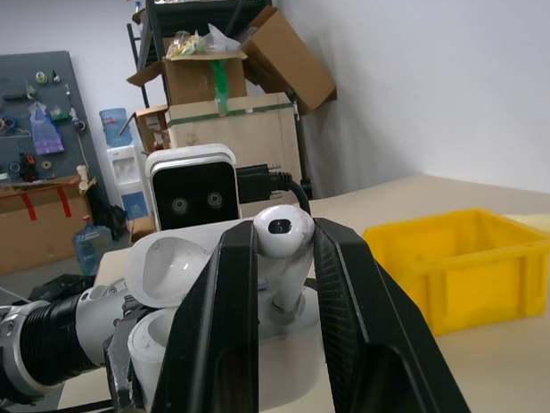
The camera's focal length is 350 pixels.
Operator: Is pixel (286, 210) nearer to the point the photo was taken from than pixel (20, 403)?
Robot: yes
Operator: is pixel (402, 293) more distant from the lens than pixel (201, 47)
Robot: no
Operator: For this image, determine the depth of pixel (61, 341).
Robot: 22.4 cm
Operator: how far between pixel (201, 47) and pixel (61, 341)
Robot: 110.0 cm
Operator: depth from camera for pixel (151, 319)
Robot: 10.2 cm
